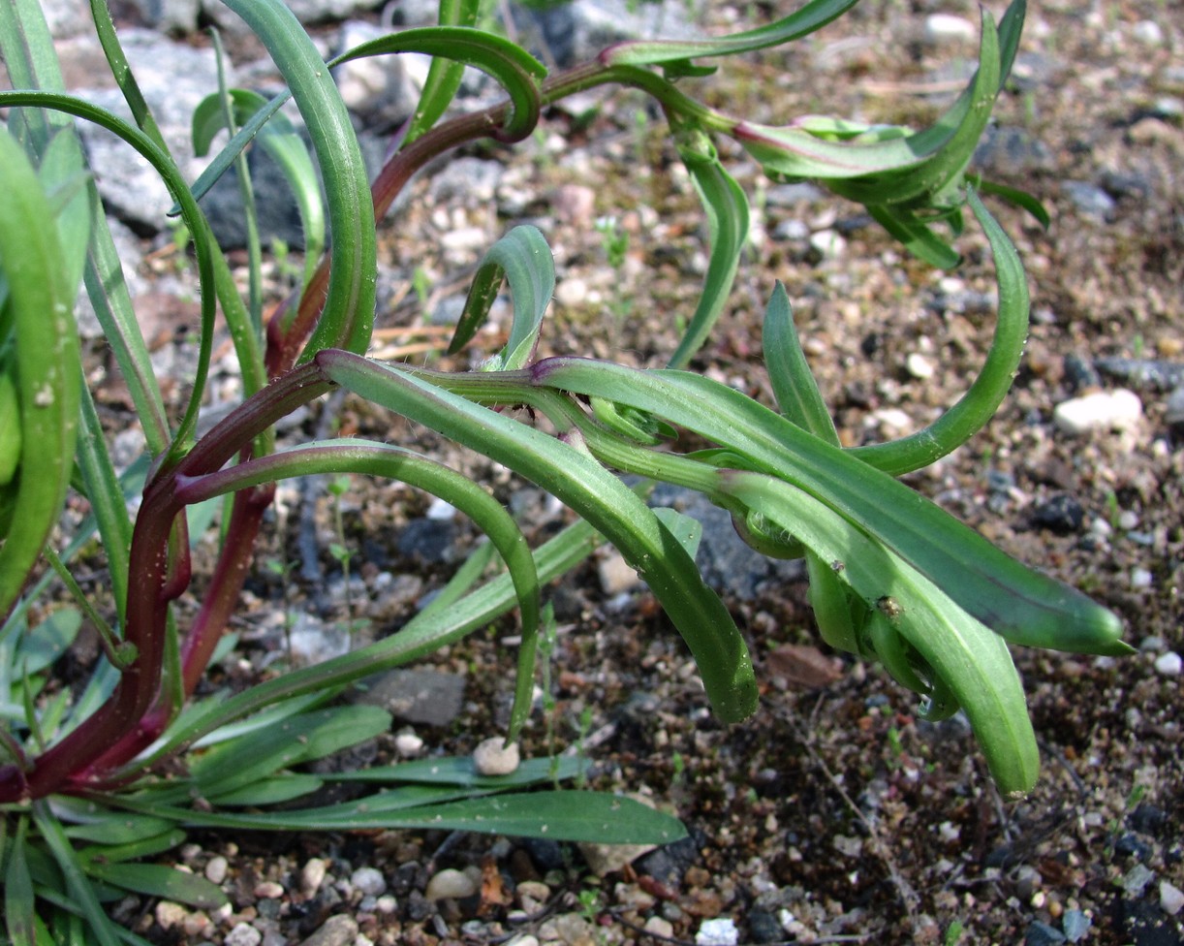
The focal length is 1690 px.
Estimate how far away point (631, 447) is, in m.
0.16
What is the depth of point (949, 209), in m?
0.21
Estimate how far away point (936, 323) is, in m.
0.27
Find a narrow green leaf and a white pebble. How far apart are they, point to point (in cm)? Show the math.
Narrow green leaf: pixel (862, 501), depth ≈ 15.5 cm
White pebble: pixel (1098, 412), depth ≈ 24.8 cm
Offset in the image plane ≈ 5.1 cm
Depth offset = 24.8 - 15.5 = 9.3 cm
Distance = √(offset in the image plane² + depth offset²) = √(5.1² + 9.3²) = 10.6 cm
